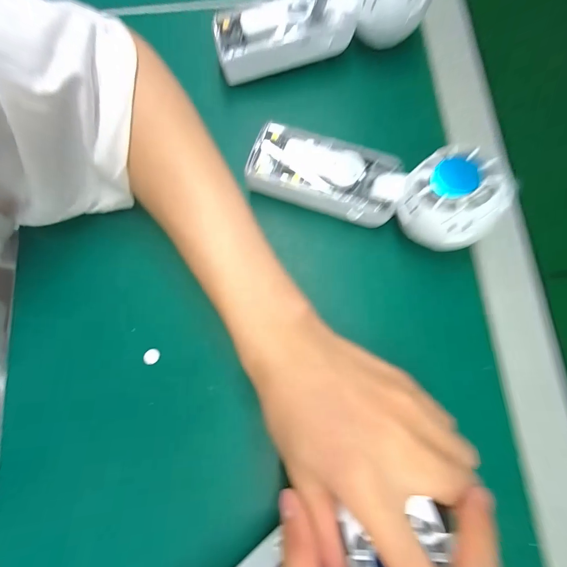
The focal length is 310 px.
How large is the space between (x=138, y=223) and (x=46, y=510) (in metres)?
0.22

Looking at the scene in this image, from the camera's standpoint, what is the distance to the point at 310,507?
0.525ft

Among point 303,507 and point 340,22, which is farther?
point 340,22

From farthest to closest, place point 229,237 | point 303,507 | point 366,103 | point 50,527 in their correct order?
1. point 366,103
2. point 50,527
3. point 229,237
4. point 303,507

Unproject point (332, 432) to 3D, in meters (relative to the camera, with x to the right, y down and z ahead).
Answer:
(0.025, 0.075, 0.158)

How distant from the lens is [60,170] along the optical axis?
0.627 feet

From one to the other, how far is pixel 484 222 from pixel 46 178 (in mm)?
270

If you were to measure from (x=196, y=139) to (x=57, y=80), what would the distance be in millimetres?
76

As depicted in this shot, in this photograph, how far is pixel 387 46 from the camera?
270 millimetres

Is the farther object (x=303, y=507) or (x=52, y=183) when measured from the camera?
(x=52, y=183)

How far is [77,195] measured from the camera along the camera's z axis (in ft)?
0.70

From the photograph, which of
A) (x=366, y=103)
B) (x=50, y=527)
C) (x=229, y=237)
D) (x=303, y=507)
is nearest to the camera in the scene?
(x=303, y=507)

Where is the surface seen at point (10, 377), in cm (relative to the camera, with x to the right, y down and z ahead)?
(-20.9, 7.2, 24.0)

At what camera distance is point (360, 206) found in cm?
21.9

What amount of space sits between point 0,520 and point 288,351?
0.784 ft

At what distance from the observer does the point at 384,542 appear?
0.14 meters

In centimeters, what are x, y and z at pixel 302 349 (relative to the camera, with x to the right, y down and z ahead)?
(1.1, 3.8, 18.1)

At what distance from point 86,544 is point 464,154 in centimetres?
36.4

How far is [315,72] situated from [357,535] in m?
0.33

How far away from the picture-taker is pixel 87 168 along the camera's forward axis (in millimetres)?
194

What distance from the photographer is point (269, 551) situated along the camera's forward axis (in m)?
0.18

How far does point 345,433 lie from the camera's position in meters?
0.15
